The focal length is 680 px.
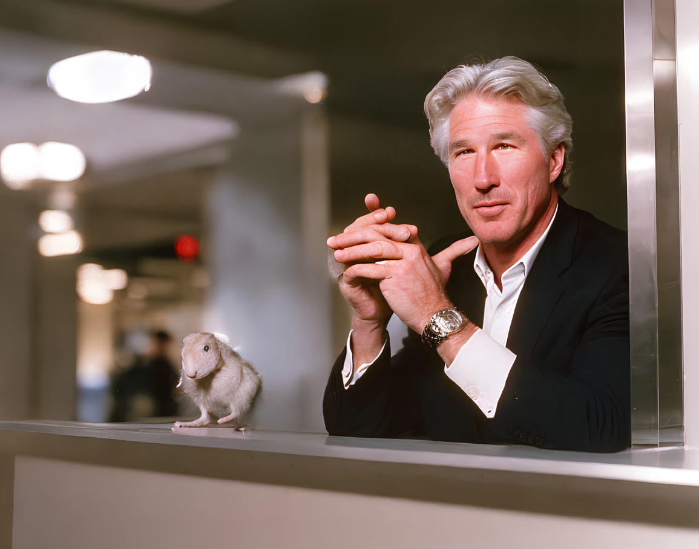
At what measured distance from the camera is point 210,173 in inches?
66.8

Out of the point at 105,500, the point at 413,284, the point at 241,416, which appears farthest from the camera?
the point at 105,500

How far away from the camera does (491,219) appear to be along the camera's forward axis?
1215mm

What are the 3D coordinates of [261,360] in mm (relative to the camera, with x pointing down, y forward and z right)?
(193, 1526, -197)

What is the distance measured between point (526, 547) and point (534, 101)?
2.48 ft

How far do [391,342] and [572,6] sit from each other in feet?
2.24

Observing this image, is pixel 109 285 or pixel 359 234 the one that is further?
pixel 109 285

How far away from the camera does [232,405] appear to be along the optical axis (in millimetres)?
1534

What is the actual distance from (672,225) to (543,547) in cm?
57

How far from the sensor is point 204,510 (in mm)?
1596

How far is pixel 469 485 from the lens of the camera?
1220 mm

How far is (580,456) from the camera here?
1.07m

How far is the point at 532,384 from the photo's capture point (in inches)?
43.8

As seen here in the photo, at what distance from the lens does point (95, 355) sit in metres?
1.89

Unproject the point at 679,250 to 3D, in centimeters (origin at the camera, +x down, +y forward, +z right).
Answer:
(-4, 113, 55)

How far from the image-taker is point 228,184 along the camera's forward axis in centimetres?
166

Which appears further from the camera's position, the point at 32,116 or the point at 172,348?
the point at 32,116

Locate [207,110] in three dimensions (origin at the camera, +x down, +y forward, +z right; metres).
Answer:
(-0.41, 1.71, -0.36)

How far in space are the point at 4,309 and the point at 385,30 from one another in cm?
156

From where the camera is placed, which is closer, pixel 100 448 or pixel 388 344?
pixel 388 344

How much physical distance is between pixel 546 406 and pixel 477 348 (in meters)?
0.15

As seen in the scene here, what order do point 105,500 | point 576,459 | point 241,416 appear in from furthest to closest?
1. point 105,500
2. point 241,416
3. point 576,459

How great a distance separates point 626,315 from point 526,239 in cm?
21
